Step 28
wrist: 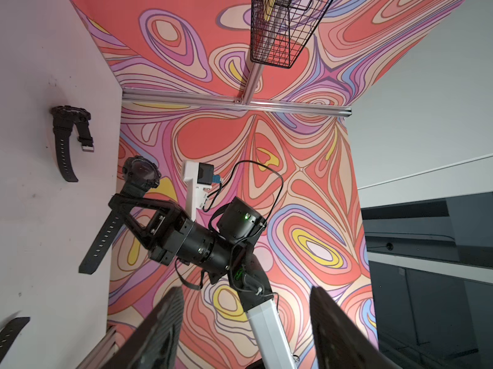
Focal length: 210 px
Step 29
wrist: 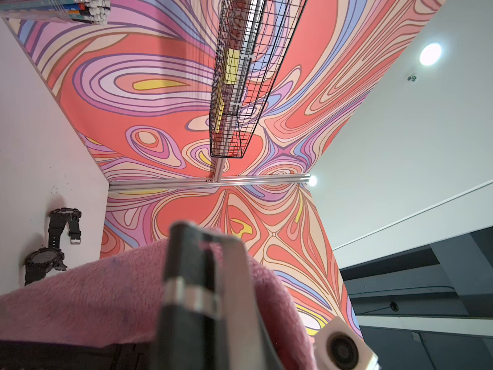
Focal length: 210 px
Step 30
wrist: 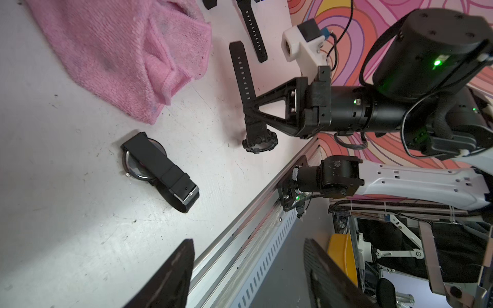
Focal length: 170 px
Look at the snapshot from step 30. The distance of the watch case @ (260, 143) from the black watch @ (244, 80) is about 9.0cm.
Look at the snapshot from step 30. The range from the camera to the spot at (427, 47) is 15.8cm.
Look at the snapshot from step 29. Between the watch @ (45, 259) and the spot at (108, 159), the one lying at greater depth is the spot at (108, 159).
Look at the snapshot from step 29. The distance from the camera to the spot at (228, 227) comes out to 88.7cm.
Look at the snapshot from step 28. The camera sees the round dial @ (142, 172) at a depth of 29.7cm.
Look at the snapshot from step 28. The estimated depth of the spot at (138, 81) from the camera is 70.9cm.
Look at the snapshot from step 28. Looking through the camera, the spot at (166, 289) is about 67.6cm away.
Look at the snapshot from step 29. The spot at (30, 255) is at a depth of 34.6cm.
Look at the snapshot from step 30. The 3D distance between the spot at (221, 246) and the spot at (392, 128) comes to 27.6cm.
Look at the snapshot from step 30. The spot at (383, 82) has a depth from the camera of 20.1cm.
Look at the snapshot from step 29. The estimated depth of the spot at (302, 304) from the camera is 81.6cm.
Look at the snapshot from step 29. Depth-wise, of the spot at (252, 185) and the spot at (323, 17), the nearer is the spot at (323, 17).
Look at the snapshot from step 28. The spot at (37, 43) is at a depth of 33.5cm.
